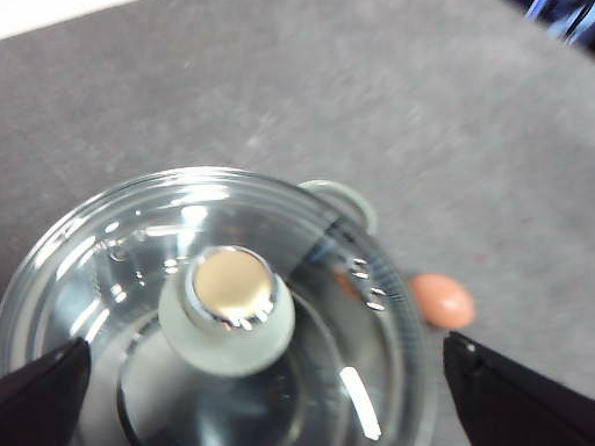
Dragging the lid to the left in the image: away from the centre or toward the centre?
Away from the centre.
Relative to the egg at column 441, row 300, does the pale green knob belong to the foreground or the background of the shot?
The foreground.
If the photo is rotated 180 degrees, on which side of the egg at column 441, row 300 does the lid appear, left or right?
Right.
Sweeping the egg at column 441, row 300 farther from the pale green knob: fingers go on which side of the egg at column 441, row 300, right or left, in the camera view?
Left.
